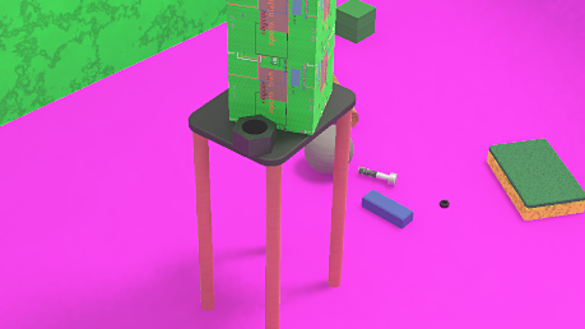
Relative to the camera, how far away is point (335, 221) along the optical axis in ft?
3.137

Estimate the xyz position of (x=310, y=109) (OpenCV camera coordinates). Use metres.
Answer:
(0.014, -0.045, 0.813)

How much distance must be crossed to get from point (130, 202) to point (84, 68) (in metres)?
0.465

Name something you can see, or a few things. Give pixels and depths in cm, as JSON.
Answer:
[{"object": "nut", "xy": [254, 135], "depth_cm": 79.9}, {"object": "block", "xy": [388, 209], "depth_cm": 108.1}, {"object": "sponge", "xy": [535, 179], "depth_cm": 111.3}]

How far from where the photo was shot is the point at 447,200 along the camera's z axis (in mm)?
1111

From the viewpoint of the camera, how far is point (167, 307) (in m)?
0.983

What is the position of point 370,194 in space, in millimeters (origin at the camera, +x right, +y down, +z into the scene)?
(85, 33, 1101)

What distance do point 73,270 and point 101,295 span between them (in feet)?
0.155

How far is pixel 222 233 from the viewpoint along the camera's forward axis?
106.9 cm

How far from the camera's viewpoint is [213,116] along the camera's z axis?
84.8cm

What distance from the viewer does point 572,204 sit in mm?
1094

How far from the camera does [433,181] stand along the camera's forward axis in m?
1.145

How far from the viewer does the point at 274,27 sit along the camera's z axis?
0.775m
